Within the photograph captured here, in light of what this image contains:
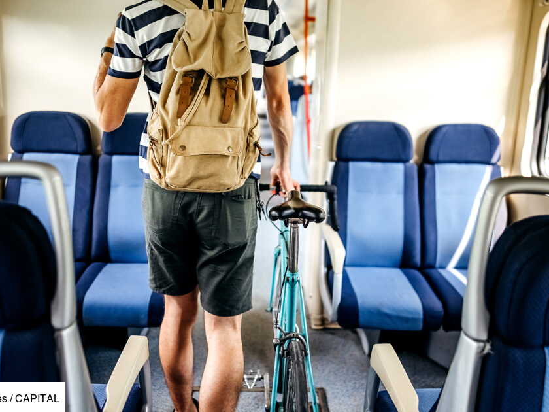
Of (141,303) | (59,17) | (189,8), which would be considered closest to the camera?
(189,8)

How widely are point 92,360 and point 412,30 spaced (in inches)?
91.6

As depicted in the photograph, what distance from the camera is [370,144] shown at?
2806 millimetres

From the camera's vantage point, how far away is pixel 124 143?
2.85 m

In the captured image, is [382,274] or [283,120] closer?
[283,120]

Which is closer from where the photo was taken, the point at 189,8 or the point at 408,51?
the point at 189,8

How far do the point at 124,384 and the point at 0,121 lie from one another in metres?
2.22

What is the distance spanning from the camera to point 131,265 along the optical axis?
2812 mm

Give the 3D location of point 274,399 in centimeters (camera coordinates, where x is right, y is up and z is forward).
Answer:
(0, -65, 185)

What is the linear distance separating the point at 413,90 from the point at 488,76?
1.34 feet

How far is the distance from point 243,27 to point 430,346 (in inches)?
78.1

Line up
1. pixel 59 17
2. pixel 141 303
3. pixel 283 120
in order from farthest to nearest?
pixel 59 17 → pixel 141 303 → pixel 283 120

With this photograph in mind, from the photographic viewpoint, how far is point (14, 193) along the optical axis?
2.90 metres

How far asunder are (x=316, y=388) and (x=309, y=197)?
1.08 m

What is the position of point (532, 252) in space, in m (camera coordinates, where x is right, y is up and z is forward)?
(0.45, -0.08, 0.96)

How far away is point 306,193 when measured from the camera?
11.2ft

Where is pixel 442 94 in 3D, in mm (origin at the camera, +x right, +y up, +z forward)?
(896, 596, 2951)

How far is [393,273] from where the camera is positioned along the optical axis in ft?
9.15

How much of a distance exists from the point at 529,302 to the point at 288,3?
17.0 ft

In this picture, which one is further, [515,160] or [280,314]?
[515,160]

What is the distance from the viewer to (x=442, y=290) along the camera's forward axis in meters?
2.59

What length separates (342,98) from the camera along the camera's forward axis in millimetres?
2889

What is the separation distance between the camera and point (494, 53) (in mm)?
2909
